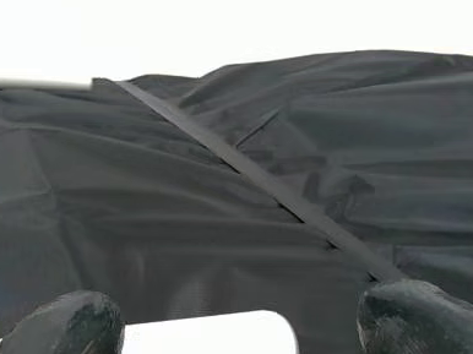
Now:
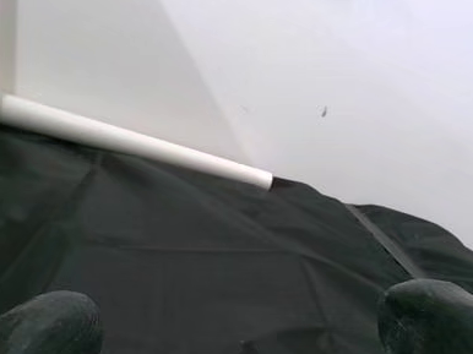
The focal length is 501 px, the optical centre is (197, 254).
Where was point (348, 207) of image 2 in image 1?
[119, 83]
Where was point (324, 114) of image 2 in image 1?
out of view
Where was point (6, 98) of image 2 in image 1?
out of view
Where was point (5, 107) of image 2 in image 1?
out of view
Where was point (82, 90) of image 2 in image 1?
out of view
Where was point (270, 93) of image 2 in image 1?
out of view
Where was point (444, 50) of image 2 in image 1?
out of view
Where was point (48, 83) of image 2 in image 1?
out of view
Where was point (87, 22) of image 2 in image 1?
out of view
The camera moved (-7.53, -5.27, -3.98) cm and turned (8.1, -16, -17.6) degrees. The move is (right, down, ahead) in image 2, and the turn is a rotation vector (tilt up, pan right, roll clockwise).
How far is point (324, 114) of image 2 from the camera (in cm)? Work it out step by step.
In image 1: out of view, so can't triangulate
Depth by eye ≈ 67.1 cm
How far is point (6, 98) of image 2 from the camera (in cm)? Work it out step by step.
In image 1: out of view, so can't triangulate
Depth by eye ≈ 62.0 cm
